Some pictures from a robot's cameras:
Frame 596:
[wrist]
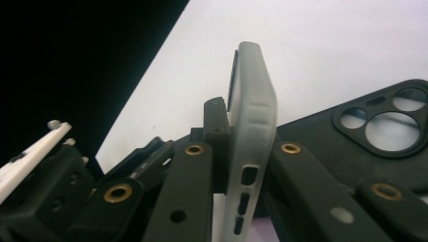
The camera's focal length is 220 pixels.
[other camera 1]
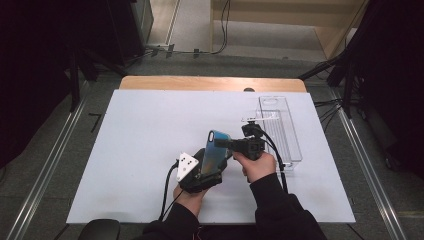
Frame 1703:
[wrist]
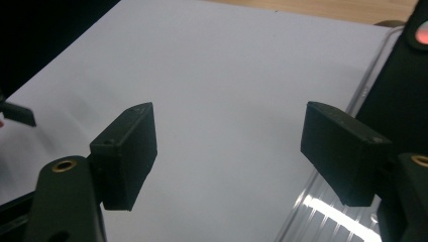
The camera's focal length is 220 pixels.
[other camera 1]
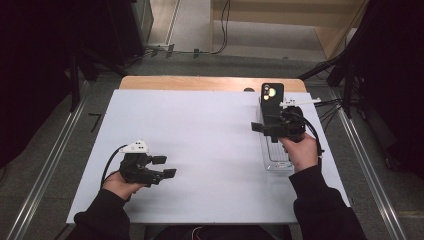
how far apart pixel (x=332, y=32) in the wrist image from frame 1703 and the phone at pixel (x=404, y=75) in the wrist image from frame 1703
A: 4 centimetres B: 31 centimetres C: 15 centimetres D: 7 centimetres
C

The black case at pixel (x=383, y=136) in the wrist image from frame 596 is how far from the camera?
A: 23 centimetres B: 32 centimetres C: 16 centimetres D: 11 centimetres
C

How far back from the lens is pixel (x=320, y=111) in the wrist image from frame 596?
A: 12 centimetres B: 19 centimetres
B

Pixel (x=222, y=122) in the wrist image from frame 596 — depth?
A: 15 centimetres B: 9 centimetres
B

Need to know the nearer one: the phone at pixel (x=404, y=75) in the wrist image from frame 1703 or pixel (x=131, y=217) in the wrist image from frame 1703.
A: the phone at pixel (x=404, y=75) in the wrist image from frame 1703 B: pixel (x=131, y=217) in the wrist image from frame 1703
A

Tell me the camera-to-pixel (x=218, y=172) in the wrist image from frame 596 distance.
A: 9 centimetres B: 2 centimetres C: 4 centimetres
A

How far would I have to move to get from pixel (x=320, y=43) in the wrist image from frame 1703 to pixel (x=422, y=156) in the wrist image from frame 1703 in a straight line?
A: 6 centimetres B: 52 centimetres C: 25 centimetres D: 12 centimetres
C

